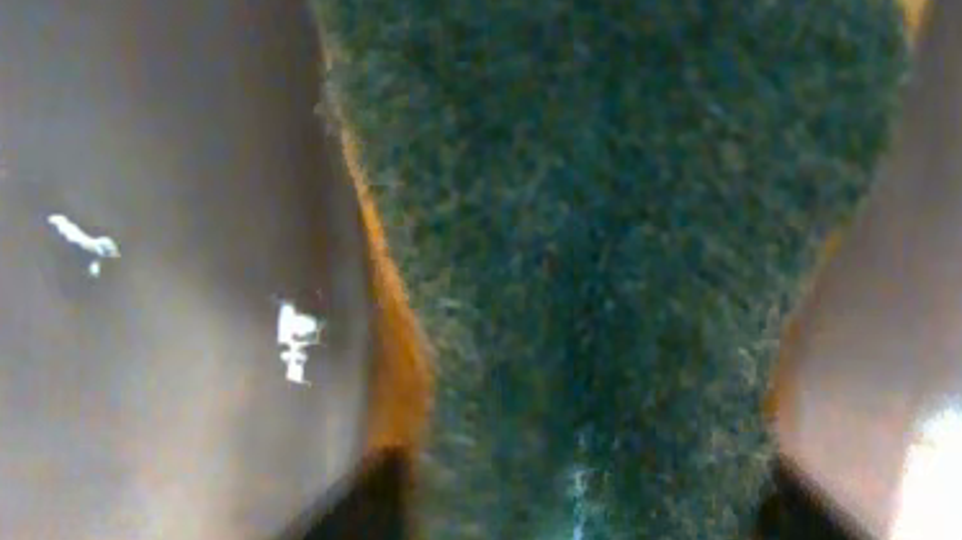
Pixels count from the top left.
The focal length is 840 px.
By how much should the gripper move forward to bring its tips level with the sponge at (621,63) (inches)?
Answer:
0.2 inches.
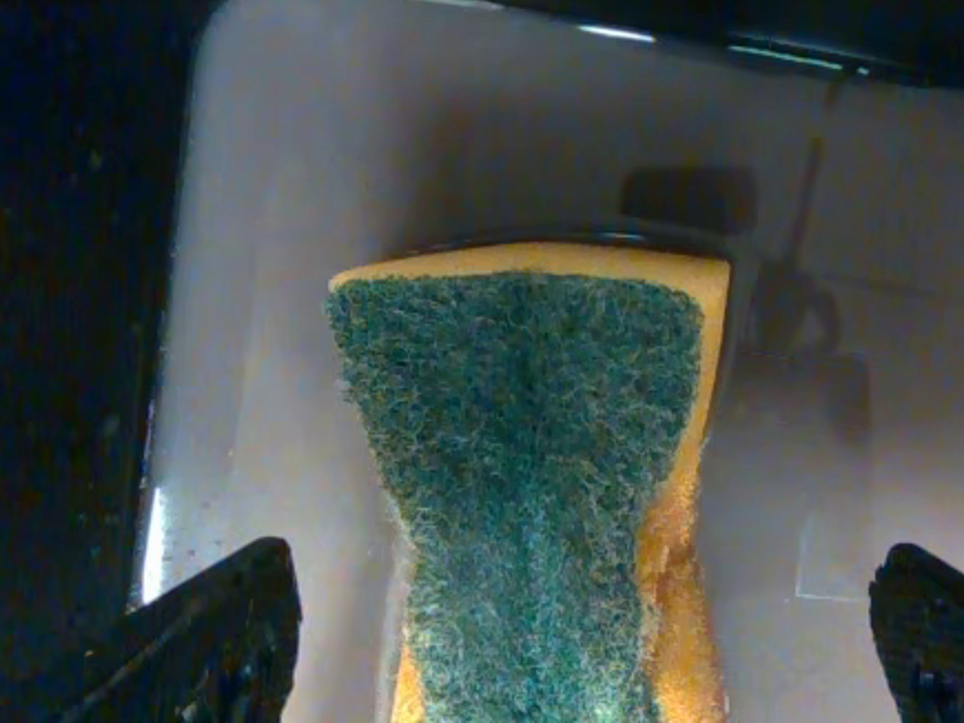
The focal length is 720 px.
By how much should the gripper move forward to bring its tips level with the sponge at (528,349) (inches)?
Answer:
0.4 inches.
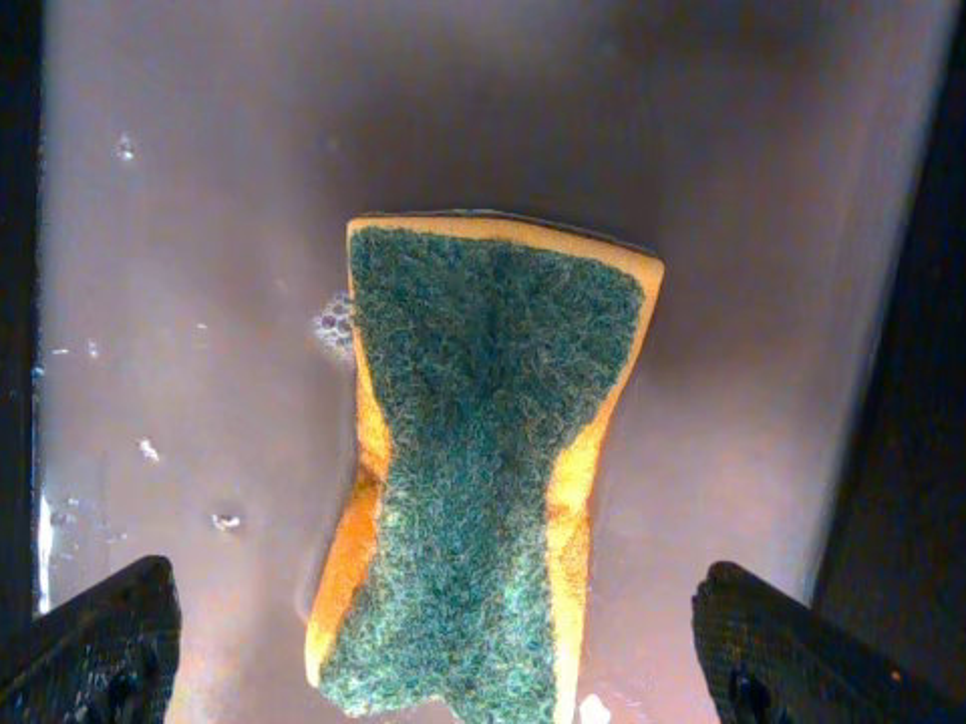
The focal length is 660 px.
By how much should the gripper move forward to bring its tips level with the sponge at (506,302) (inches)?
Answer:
1.1 inches.
